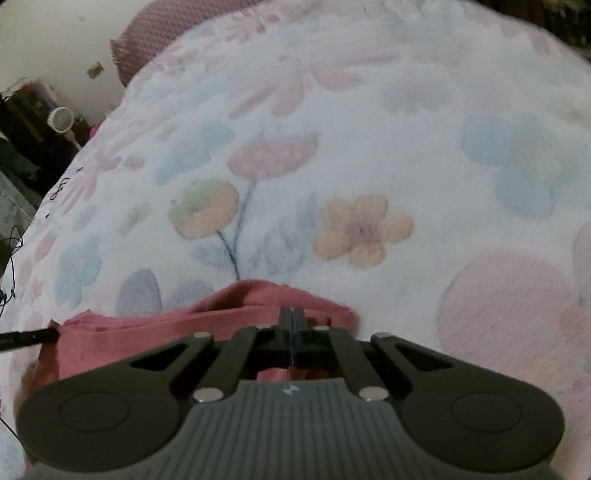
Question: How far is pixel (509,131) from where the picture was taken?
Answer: 19.9 cm

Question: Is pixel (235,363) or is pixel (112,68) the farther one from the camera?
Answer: Pixel (112,68)

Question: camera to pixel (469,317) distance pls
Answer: 13.6 cm

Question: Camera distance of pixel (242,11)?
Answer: 104.0 cm

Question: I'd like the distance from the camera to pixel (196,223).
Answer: 27.4 cm

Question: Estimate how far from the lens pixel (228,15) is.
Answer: 106.9 cm

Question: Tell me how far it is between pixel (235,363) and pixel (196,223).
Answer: 22.6 cm

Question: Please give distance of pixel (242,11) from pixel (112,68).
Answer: 136.9 cm

